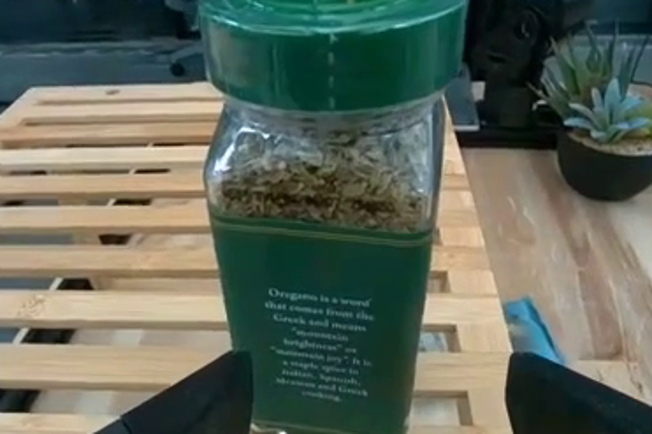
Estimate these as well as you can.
Fingers up or down in cam image for the green-lidded jar at column 329, row 201 - Up.
the green-lidded jar at column 329, row 201 ahead of fingertips along the approach axis - 0.6 cm.
lateral gap from the jaws to the green-lidded jar at column 329, row 201 - 0.8 cm to the left.
